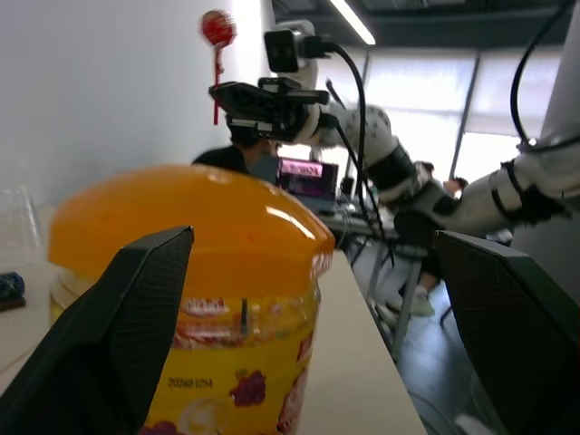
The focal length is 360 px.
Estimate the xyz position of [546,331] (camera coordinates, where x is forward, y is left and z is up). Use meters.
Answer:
(0.060, -0.044, -0.019)

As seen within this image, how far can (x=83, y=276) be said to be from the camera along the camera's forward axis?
0.152m

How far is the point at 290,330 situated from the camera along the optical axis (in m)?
0.160

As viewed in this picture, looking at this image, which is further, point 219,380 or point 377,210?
point 377,210

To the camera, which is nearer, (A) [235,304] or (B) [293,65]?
(A) [235,304]

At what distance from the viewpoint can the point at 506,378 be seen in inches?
2.76

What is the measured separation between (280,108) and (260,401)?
292 millimetres

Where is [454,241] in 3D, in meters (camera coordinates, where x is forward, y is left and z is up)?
(0.093, -0.043, -0.006)

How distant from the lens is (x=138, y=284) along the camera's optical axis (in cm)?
6.7

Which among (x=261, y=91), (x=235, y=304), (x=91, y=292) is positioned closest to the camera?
(x=91, y=292)

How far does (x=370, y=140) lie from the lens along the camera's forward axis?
0.421m

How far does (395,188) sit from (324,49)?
18.2 centimetres

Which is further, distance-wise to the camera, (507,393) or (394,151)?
(394,151)

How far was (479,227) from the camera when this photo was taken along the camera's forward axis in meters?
0.405

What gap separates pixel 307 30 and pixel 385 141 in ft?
0.497

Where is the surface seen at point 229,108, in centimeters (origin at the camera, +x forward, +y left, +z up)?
(35.9, 6.0, 11.2)

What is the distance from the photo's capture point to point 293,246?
154 millimetres

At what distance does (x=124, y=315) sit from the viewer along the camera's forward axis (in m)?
0.061

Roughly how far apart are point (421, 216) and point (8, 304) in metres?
0.533

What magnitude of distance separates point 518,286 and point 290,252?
0.095 metres

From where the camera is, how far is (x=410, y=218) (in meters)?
0.443

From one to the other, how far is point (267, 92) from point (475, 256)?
320mm

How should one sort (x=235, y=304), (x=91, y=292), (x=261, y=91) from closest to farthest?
(x=91, y=292), (x=235, y=304), (x=261, y=91)
